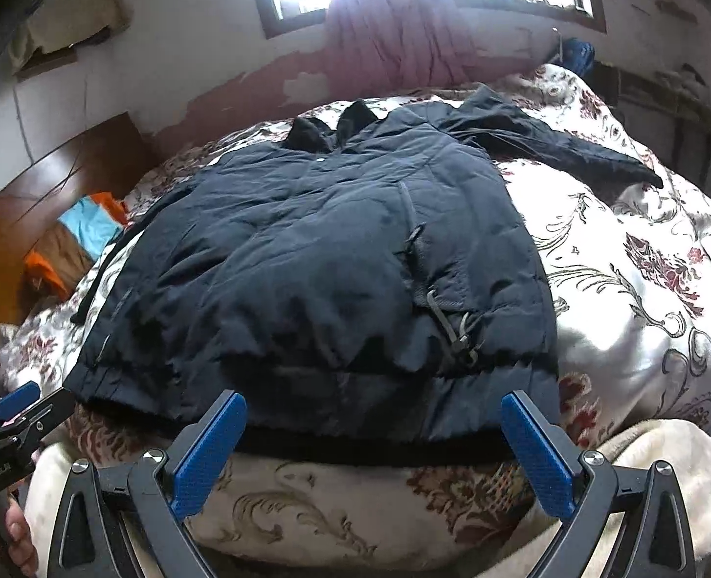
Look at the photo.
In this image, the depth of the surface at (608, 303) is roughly fourteen centimetres.
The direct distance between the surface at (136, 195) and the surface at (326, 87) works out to one hundred three centimetres.
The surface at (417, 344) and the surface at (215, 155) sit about one hundred twenty-five centimetres from each other.
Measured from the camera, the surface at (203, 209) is forty-three centimetres away.
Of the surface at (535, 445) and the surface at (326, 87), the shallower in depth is the surface at (535, 445).
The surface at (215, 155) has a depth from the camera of one hundred seven centimetres.
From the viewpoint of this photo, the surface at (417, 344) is fifteen centimetres away.
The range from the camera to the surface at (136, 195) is one hundred nine centimetres.
